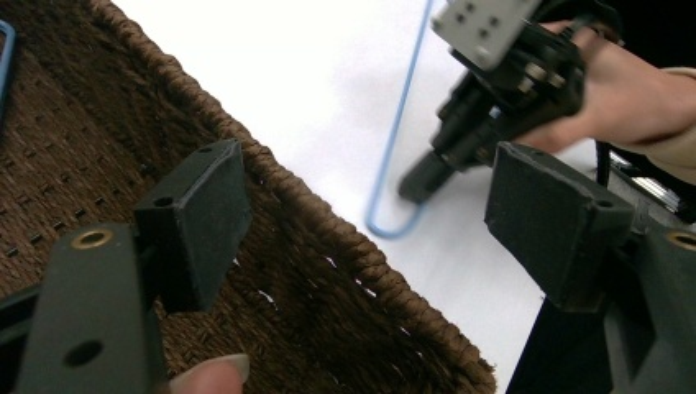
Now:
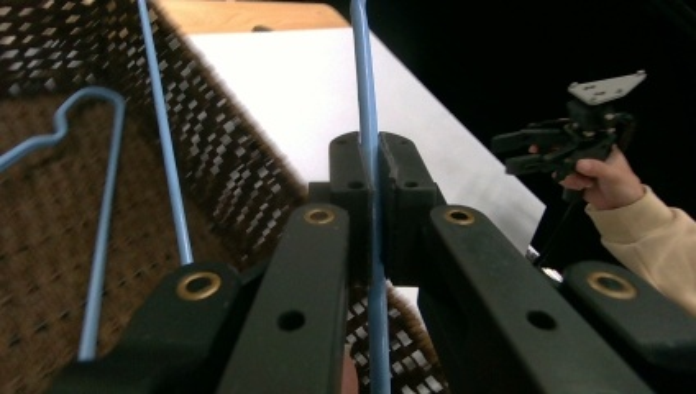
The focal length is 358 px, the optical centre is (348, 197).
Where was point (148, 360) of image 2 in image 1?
on the gripper
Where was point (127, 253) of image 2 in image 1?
[20, 214]
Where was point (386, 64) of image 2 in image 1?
out of view
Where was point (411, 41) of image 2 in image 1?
out of view
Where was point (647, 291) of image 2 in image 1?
on the gripper
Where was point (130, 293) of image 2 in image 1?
[23, 263]
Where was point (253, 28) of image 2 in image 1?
out of view
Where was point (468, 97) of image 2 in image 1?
out of view
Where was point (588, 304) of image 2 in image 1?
on the gripper
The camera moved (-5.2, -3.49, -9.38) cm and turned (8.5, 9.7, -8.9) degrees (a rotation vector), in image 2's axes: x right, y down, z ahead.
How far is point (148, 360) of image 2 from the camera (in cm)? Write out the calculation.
In image 1: it moves with the camera, so can't triangulate
Depth ≈ 4.8 cm
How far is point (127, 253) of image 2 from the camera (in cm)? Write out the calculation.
In image 1: (20, 214)
Lens distortion: small
Without the rotation = (20, 214) rotated by (-8.5, -9.7, 8.9) degrees = (-120, 209)
Shift in x = -120 − 127 = -247 px
Pixels from centre = -120 − 348 = -468 px
Depth = (focal length × move right − pixels from centre × move ahead) / shift = (358 × (-5.2) − (-468) × (-9.38)) / (-247) = (-1861.6 − 4389.84) / (-247) = -6251.44 / (-247) = 25.3 cm
